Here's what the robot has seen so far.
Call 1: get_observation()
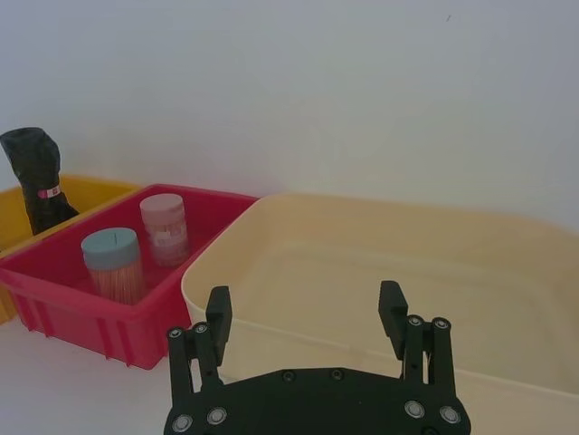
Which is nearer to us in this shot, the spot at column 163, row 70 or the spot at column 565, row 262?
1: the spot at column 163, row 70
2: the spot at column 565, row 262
2
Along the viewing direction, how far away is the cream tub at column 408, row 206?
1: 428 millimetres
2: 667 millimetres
1
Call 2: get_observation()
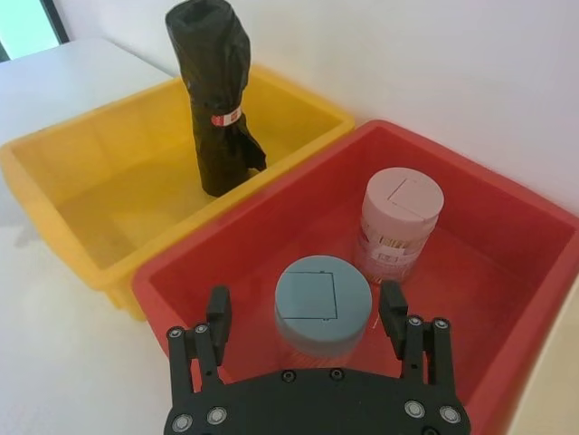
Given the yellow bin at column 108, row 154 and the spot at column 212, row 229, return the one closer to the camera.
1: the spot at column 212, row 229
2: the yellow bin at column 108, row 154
1
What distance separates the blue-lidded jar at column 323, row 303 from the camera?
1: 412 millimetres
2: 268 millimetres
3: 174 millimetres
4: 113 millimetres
3
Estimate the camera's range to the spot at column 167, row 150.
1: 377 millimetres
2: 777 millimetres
1
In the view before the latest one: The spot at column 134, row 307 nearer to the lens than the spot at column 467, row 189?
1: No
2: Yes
2
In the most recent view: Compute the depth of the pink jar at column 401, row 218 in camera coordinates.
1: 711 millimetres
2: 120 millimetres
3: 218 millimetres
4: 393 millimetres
3
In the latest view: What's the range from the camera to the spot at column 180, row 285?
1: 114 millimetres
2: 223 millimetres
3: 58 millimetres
2
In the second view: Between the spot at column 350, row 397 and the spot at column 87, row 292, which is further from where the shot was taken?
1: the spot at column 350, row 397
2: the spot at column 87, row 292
2
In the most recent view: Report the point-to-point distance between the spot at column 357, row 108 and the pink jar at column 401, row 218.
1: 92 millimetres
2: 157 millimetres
2
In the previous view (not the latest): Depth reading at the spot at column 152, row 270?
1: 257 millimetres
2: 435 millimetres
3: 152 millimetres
2
